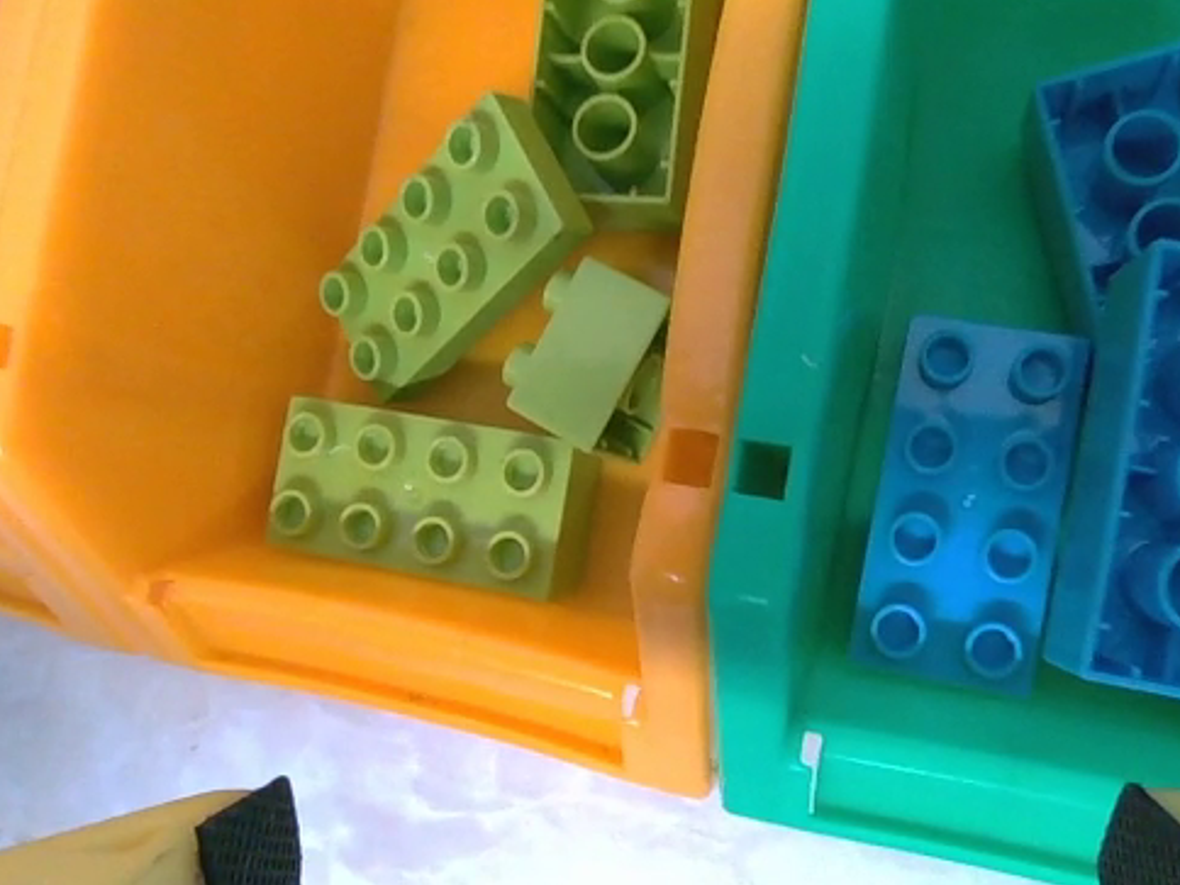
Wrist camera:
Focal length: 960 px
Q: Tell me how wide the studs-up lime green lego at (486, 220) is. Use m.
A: 0.031 metres.
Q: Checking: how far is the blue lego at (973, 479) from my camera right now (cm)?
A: 16.7 centimetres.
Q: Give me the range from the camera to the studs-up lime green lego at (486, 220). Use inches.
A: 6.9 inches.
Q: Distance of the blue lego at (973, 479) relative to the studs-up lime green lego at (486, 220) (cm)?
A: 9.9 centimetres.
